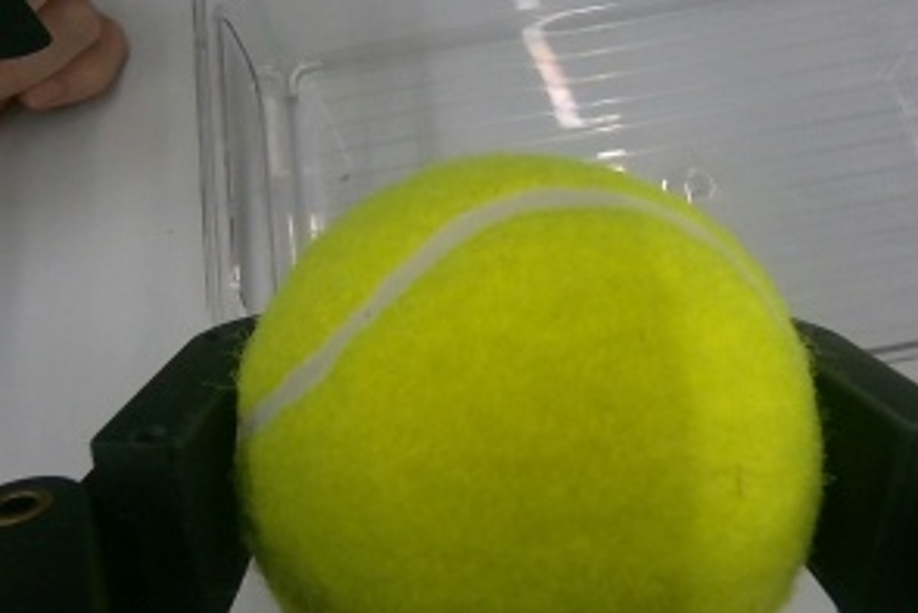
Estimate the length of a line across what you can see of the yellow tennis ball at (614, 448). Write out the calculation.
True span ≈ 6.5 cm
Opposite edges: (241, 448), (819, 448)
Apparent span = 819 - 241 = 578 px
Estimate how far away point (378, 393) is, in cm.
6.8
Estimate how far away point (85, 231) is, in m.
0.237
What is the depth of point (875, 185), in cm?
21.8
